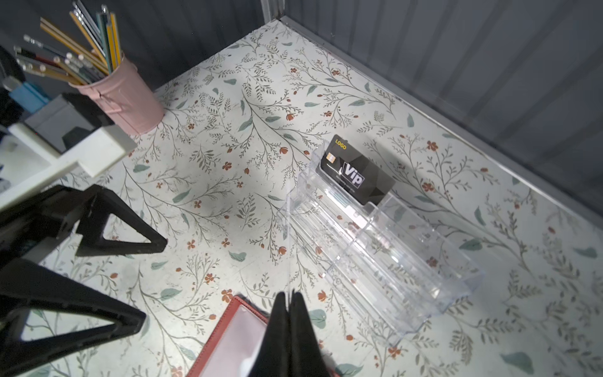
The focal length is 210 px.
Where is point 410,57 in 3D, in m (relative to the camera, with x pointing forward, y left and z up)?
(0.384, -0.216, 0.217)

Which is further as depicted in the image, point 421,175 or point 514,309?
point 421,175

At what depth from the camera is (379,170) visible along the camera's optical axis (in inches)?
9.01

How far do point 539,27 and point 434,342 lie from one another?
1.209ft

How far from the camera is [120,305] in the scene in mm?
139

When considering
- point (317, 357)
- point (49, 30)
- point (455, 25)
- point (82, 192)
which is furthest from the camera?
point (49, 30)

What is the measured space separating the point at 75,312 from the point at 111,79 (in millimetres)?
358

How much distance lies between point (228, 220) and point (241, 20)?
52.1 centimetres

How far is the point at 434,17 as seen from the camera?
323mm

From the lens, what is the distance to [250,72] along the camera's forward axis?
0.481 metres

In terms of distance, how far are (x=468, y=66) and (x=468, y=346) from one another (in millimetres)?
361

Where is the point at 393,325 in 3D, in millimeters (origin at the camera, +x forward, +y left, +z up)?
(260, -125, -161)

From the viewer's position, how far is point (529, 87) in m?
0.284

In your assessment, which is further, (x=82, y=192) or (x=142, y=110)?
(x=142, y=110)

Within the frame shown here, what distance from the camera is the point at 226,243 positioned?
32.3cm

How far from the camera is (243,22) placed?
1.878 feet

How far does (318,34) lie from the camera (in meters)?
0.532
